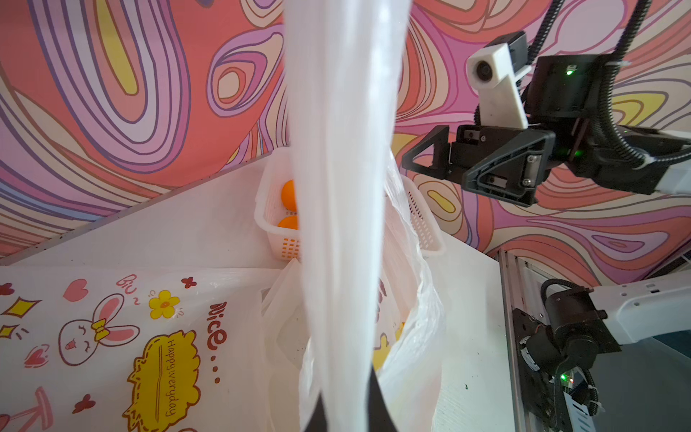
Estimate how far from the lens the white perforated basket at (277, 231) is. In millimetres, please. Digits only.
363
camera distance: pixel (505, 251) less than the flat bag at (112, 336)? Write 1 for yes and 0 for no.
0
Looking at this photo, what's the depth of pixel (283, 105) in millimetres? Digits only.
737
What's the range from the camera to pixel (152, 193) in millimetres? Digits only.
497
